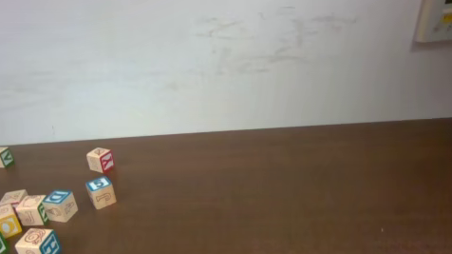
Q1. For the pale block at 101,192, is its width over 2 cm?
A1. yes

